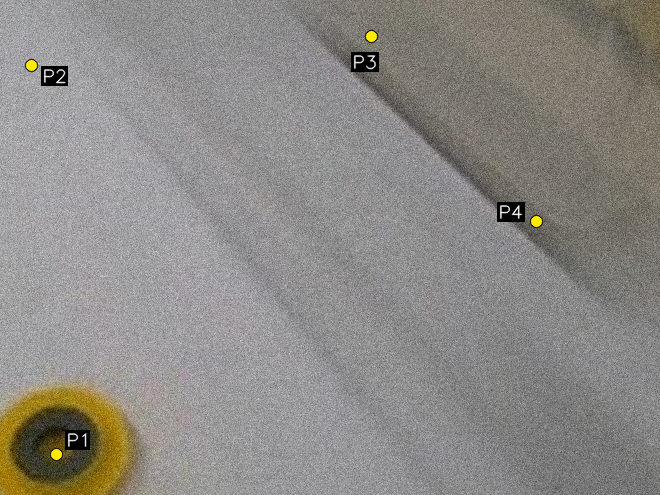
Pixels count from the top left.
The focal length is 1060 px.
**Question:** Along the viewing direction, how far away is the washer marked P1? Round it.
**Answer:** Around 8 in.

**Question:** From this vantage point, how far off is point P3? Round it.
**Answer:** 10 in or so.

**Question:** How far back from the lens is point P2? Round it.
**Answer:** I'd estimate 12 in.

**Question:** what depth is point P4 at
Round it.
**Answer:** I'd say 10 in.

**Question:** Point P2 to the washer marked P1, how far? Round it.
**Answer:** They're about 5 in apart.

